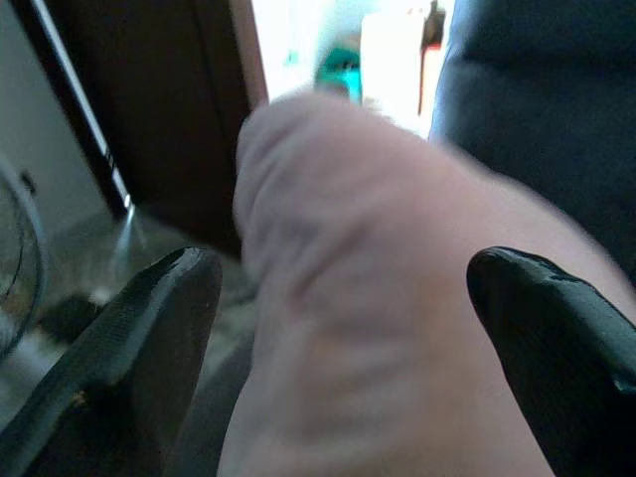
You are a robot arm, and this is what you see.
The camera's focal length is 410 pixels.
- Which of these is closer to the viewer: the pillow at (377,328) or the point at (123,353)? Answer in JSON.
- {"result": "point at (123,353)"}
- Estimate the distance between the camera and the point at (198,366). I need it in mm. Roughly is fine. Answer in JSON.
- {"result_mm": 88}
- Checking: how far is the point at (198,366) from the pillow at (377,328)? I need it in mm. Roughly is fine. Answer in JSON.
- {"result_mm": 64}
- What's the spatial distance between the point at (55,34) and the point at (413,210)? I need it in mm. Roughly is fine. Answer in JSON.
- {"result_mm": 1465}
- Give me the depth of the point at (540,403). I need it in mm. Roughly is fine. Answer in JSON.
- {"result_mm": 73}
